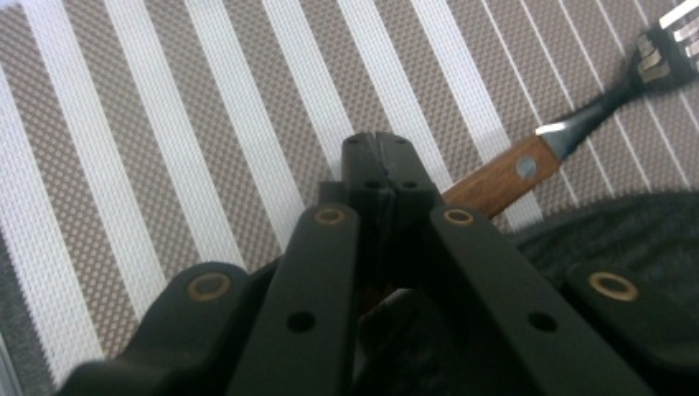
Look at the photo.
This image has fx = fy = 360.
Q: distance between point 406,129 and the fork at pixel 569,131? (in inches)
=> Looks like 2 in.
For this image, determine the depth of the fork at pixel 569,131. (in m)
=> Maybe 0.12 m.
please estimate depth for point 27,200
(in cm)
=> Maybe 11 cm.
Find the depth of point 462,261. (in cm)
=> I'd say 7 cm.
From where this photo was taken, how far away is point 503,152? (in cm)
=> 11 cm from the camera.
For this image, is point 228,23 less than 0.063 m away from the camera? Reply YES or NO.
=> NO
